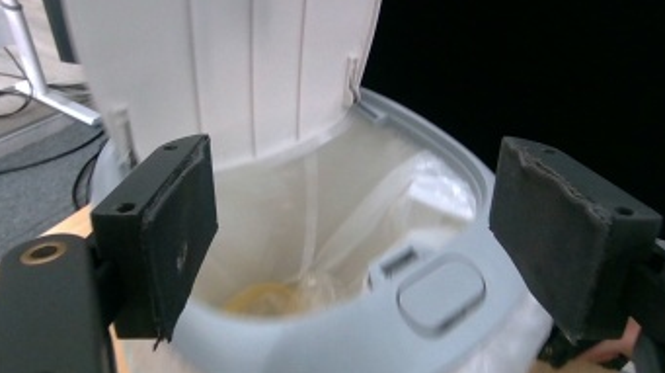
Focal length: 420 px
<question>How wide do my fingers need to spread to hold the grey push button @ (441, 291), in centimetres?</question>
<answer>2.0</answer>
<question>The grey push button @ (441, 291) — depth, in centimetres?</question>
<answer>16.7</answer>
